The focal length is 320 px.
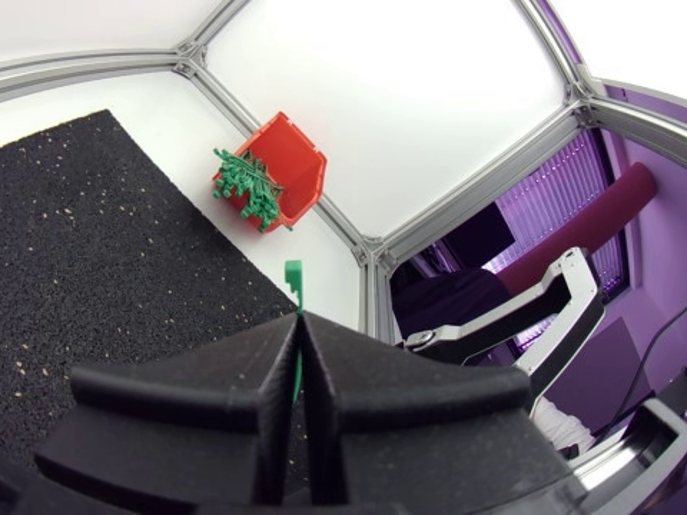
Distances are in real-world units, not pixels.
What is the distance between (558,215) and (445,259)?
1489 millimetres

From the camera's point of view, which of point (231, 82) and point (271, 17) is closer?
point (271, 17)

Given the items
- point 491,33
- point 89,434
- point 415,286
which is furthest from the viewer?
point 415,286

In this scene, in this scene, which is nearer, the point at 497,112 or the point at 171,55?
the point at 171,55

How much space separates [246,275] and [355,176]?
17.76 inches

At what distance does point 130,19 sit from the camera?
1.129 feet

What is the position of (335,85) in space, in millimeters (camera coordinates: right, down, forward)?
(-9, -392, 668)

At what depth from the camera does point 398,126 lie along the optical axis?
0.717m

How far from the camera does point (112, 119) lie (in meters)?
0.337

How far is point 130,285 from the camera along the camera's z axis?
10.55 inches

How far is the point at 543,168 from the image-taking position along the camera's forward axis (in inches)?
95.36

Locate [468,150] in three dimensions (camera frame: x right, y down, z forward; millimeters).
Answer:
(319, -257, 738)

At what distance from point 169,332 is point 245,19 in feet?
2.279

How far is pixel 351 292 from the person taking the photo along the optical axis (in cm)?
70.6

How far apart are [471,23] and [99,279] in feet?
2.752

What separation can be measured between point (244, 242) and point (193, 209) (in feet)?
0.334

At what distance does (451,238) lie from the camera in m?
2.042

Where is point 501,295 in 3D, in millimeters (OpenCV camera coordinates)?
(579, 144, 1082)

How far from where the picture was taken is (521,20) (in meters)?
0.540

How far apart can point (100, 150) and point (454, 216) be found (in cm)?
76.8

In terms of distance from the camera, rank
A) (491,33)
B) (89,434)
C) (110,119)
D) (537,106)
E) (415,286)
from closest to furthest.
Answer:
(89,434) < (110,119) < (491,33) < (537,106) < (415,286)

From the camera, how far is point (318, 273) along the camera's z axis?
0.630 m

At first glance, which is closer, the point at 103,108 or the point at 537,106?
the point at 103,108
